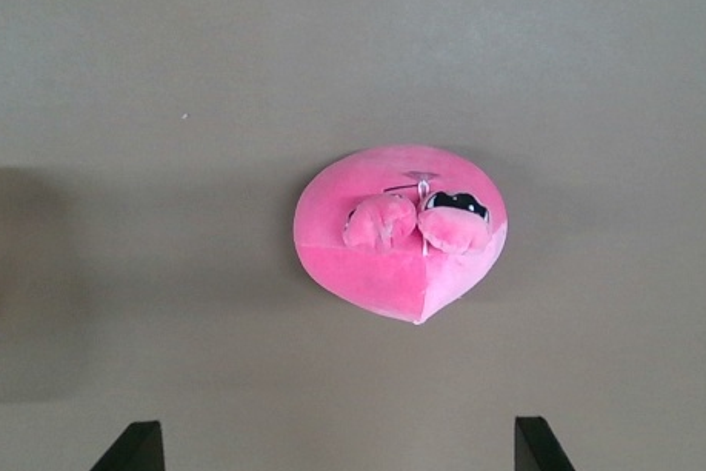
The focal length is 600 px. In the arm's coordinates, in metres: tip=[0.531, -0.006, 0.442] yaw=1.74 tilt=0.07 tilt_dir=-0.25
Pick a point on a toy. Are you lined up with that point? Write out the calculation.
Toy: at (400, 225)
Spot straight below the gripper: (371, 227)
Error right in the image ≈ 0.022 m
Error up in the image ≈ 0.002 m
Image right, in the arm's axes = (cos(yaw), sin(yaw)) = (cos(1.74), sin(1.74)) = (-0.168, 0.986)
Image up, in the arm's axes = (-sin(yaw), cos(yaw)) = (-0.986, -0.168)
Move = error right * image right + error up * image up = 0.022 * (-0.168, 0.986) + 0.002 * (-0.986, -0.168) = (-0.006, 0.021) m
New position = tip + move = (0.531, -0.006) + (-0.006, 0.021) = (0.525, 0.015) m
Length of the move = sqrt((-0.006)^2 + 0.021^2) = 0.022 m
Lined up (within 0.02 m)? 0.022 >= 0.02, so no
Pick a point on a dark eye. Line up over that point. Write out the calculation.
Dark eye: at (465, 202)
Spot straight below the gripper: (371, 227)
Error right in the image ≈ 0.069 m
Error up in the image ≈ 0.018 m
Image right, in the arm's axes = (cos(yaw), sin(yaw)) = (cos(1.74), sin(1.74)) = (-0.168, 0.986)
Image up, in the arm's axes = (-sin(yaw), cos(yaw)) = (-0.986, -0.168)
Move = error right * image right + error up * image up = 0.069 * (-0.168, 0.986) + 0.018 * (-0.986, -0.168) = (-0.029, 0.065) m
New position = tip + move = (0.531, -0.006) + (-0.029, 0.065) = (0.502, 0.059) m
Length of the move = sqrt((-0.029)^2 + 0.065^2) = 0.071 m
Already lined up (within 0.02 m)? 0.071 >= 0.02, so no
